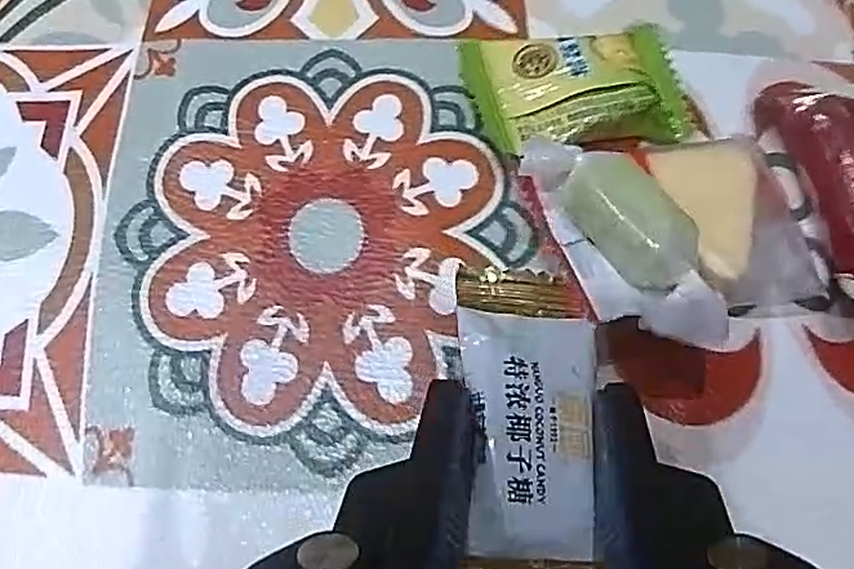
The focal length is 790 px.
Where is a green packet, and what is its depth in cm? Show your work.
Location: (573, 89)
Opposite edges: (475, 101), (676, 81)
Size in pixels = sqrt((676 - 475)^2 + (101 - 81)^2) = 202 px
Physical size: about 4.3 cm
Depth = focal length * physical size / size in pixels = 790 * 4.3 / 202 = 16.8 cm
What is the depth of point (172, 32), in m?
0.166
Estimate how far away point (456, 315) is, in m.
0.146
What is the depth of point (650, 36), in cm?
17.4
